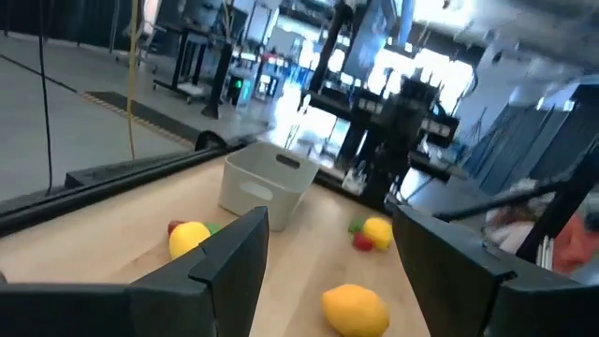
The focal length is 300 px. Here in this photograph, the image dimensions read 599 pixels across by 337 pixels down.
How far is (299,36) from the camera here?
4.22 meters

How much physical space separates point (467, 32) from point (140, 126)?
4.02 m

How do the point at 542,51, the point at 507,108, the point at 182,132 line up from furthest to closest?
the point at 507,108 > the point at 542,51 > the point at 182,132

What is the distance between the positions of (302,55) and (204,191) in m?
4.12

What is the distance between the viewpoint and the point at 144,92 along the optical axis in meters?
4.00

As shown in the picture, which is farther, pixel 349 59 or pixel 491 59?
pixel 491 59

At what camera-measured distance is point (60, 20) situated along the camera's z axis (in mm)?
4159

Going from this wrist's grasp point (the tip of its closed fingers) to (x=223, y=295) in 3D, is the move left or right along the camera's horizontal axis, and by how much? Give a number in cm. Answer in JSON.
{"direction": "left", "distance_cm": 2.7}

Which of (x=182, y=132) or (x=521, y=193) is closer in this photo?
(x=521, y=193)

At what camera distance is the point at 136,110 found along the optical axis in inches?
130.97

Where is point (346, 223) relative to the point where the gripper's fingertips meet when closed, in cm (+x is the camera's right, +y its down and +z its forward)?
(8.2, 8.6, 51.3)

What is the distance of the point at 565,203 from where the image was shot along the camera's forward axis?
63.0cm

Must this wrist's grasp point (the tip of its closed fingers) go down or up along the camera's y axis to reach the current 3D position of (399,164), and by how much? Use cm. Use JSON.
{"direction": "up", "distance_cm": 3.7}

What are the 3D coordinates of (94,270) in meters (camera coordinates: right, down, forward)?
(-0.214, 0.101, 0.310)

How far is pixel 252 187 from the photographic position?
1.582 feet

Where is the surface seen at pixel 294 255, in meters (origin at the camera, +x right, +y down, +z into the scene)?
(-0.012, 0.126, 0.459)

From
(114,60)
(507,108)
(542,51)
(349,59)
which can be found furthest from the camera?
(114,60)

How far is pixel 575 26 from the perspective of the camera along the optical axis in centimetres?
334.6

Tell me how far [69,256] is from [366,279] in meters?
0.38

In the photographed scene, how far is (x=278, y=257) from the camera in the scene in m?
0.44

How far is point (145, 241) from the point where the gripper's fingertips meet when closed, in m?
0.34

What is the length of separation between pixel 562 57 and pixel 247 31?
4.07 metres

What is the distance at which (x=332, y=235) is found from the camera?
1.825 ft

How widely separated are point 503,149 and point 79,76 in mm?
5510

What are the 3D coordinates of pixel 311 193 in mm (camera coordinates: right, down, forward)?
(21, 50, 703)

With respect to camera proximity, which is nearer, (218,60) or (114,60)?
(218,60)

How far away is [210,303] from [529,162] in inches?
187.68
